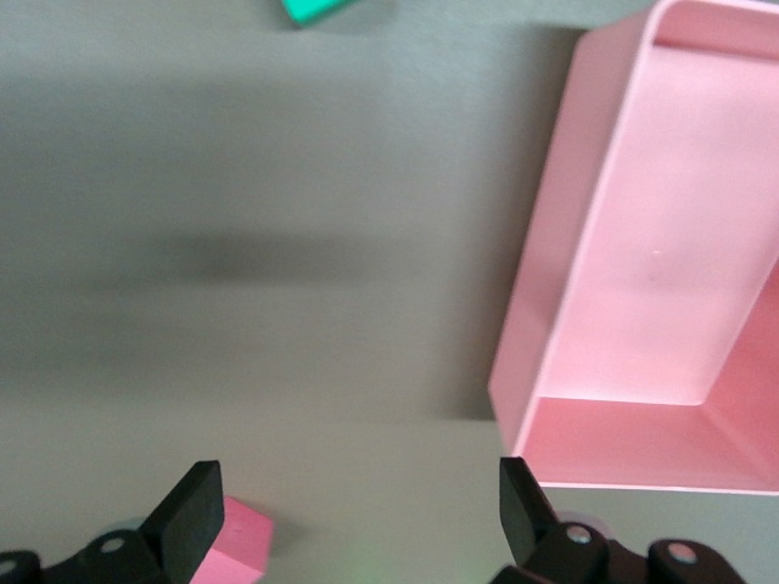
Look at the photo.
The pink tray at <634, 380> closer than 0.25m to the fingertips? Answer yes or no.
no
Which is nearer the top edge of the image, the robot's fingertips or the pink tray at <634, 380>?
the pink tray at <634, 380>
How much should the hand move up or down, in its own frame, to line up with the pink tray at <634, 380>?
down: 0.053m
